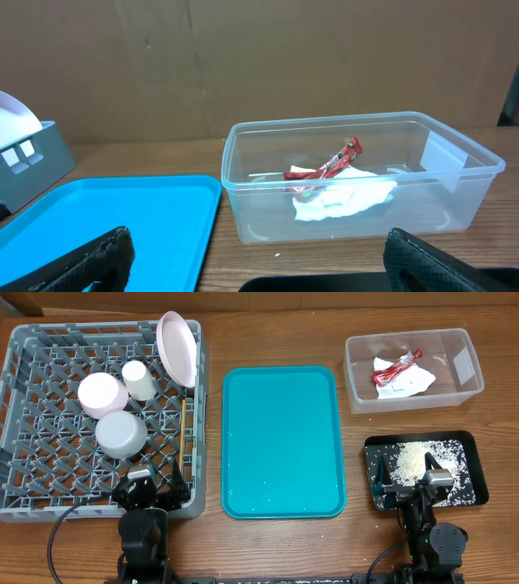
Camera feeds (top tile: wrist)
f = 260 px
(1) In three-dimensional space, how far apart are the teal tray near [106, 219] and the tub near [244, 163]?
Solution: 23.2 centimeters
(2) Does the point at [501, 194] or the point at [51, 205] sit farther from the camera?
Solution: the point at [51, 205]
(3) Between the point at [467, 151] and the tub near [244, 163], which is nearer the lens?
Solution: the point at [467, 151]
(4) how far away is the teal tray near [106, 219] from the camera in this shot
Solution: 39.7 centimeters
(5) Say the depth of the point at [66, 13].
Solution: 53.7 centimeters
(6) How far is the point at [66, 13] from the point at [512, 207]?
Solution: 84.1 centimeters
